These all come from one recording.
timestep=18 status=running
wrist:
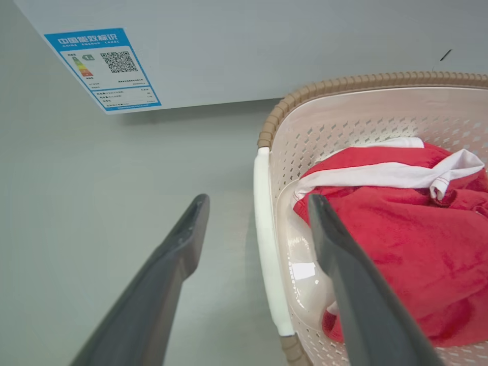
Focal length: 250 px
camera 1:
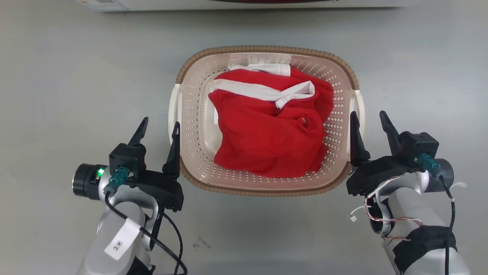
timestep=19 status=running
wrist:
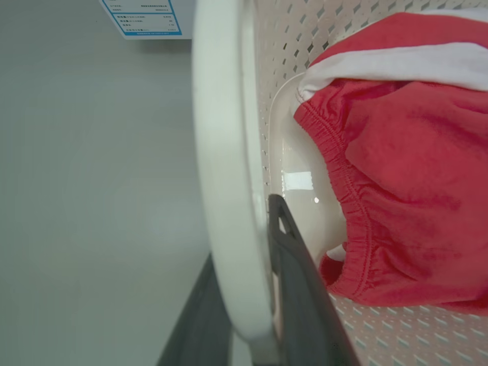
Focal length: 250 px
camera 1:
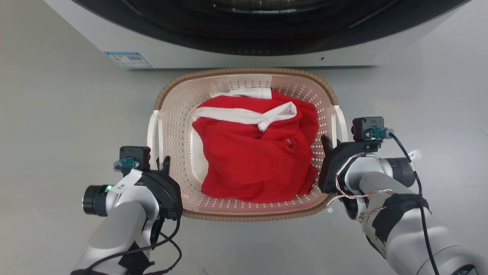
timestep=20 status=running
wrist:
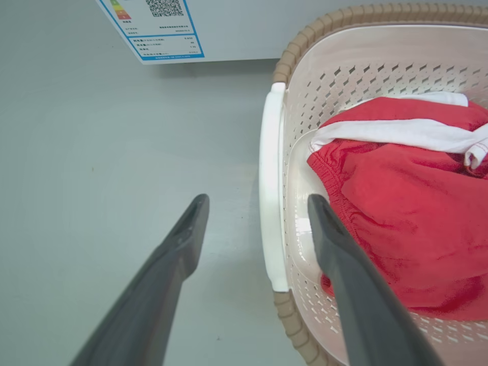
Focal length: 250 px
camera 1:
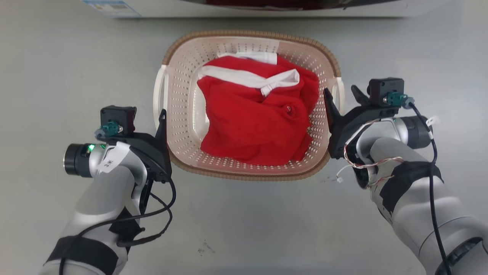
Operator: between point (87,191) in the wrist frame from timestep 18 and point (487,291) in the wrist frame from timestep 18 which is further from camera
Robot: Point (87,191) in the wrist frame from timestep 18 is farther.
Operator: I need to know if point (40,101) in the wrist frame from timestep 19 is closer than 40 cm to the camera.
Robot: yes
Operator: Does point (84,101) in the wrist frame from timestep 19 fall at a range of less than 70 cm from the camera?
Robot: yes
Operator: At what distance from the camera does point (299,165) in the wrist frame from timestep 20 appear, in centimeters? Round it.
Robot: That's 25 cm.
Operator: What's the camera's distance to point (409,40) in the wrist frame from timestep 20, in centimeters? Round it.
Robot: That's 19 cm.
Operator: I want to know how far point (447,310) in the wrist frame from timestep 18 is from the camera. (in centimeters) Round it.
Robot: Its depth is about 19 cm.
